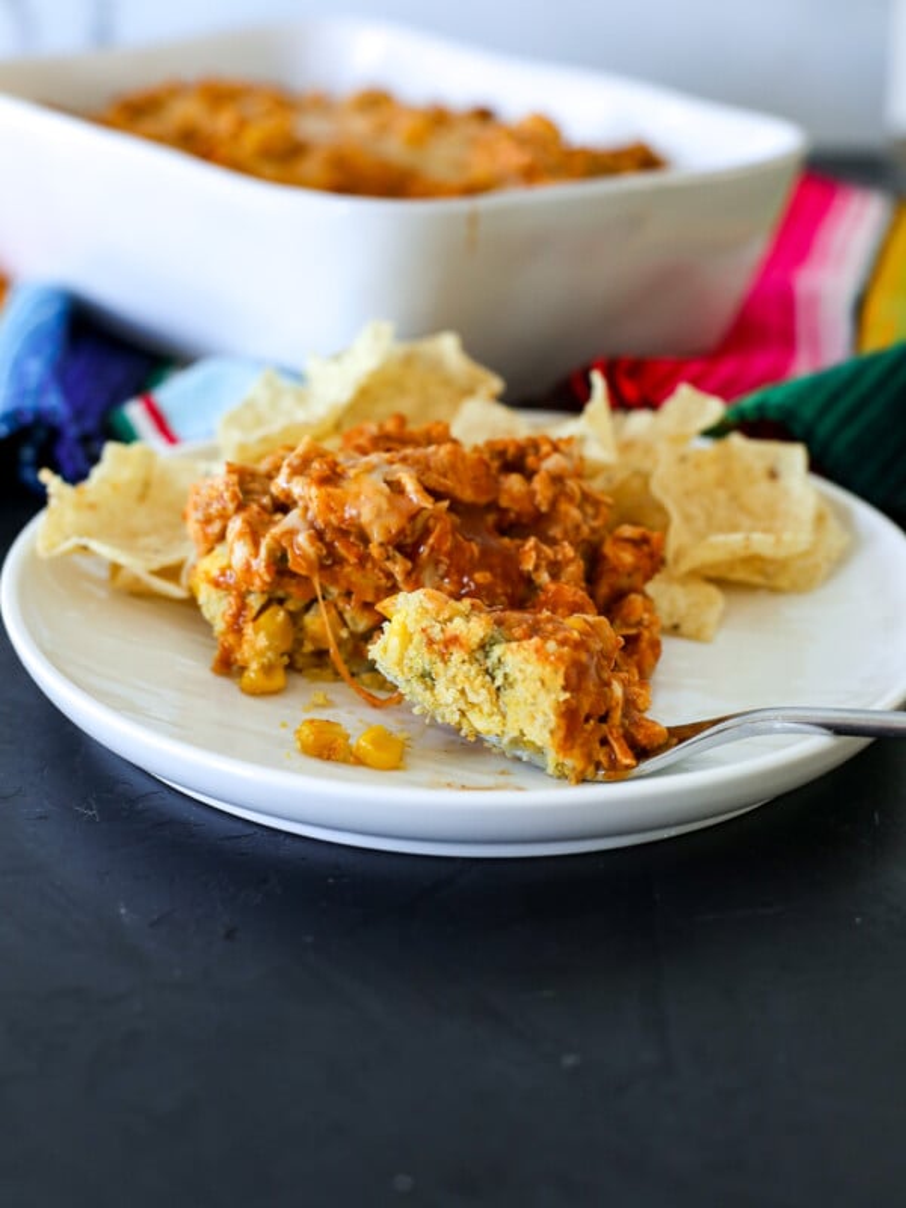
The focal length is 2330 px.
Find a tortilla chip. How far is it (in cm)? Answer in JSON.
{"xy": [126, 515], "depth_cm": 61.8}
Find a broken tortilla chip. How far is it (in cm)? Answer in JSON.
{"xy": [357, 393], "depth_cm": 66.3}
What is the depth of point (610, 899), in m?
0.503
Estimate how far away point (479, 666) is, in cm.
52.4
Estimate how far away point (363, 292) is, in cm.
70.6
